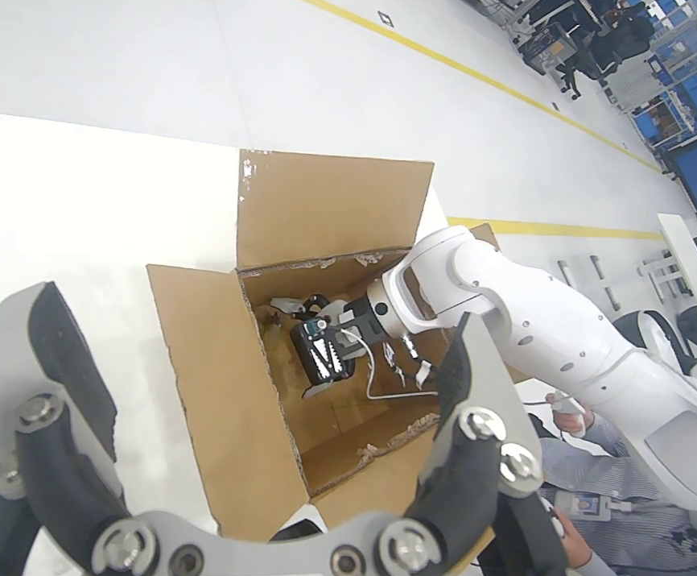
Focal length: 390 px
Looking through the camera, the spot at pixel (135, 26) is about 1410 mm away.
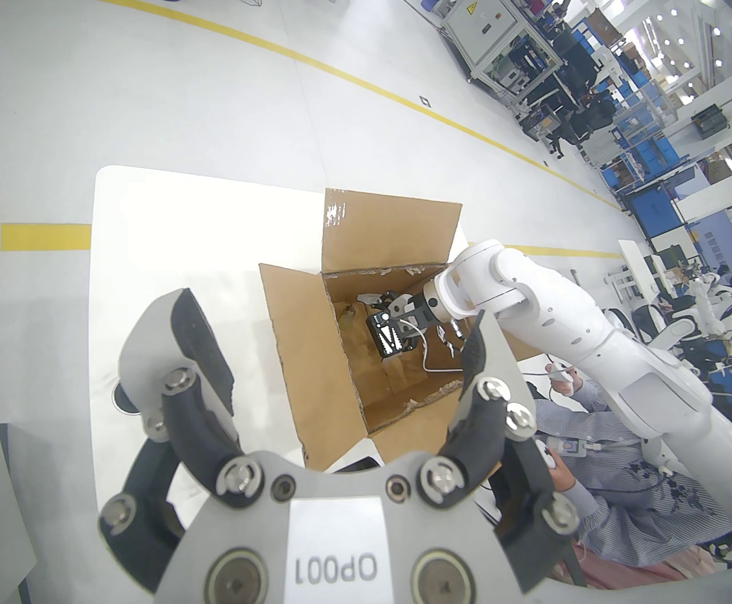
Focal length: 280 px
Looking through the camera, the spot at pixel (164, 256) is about 454 mm away.
